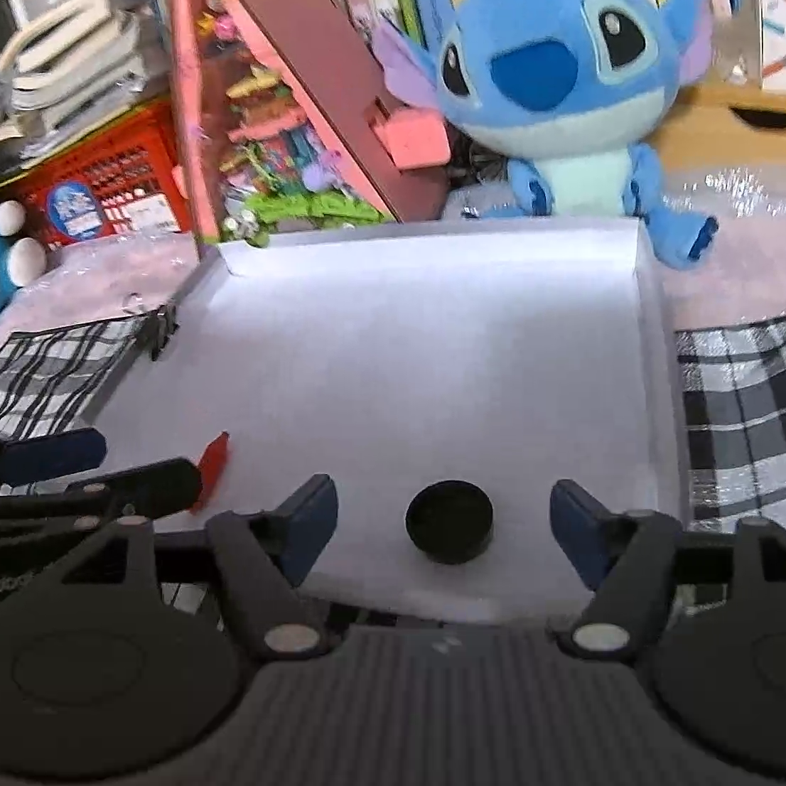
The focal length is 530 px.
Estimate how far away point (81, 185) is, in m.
0.453
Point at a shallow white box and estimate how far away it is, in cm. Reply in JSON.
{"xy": [504, 357], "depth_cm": 26.9}
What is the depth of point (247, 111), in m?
0.314
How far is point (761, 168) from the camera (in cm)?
33.5
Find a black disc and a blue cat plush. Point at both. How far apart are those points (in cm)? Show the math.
Black disc: pixel (453, 514), depth ≈ 20.2 cm
Blue cat plush: pixel (555, 65), depth ≈ 23.8 cm
Gap across the image ≈ 21.8 cm
Depth gap = 23.8 - 20.2 = 3.6 cm
Total distance = √(gap across the image² + depth gap²) = √(21.8² + 3.6²) = 22.1 cm
